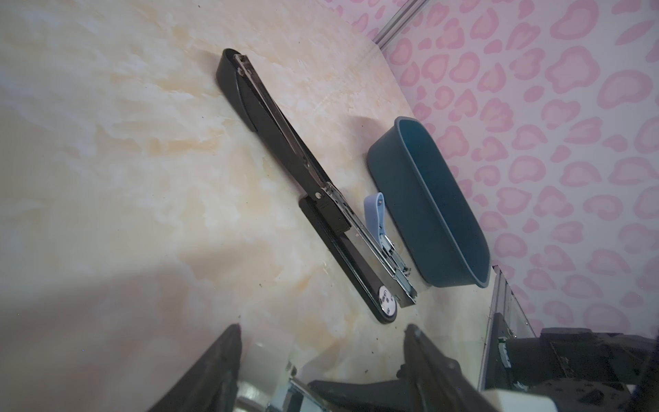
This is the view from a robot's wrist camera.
- the spot at pixel [70, 196] depth: 11.7cm
- sensor-to-spot at pixel [544, 107] distance: 55.3cm
- depth to the spot at pixel [560, 337]: 23.6cm
- the spot at pixel [486, 395] depth (from camera): 10.7cm
- deeper of the spot at pixel [376, 326] and the spot at pixel [558, 157]: The spot at pixel [558, 157]
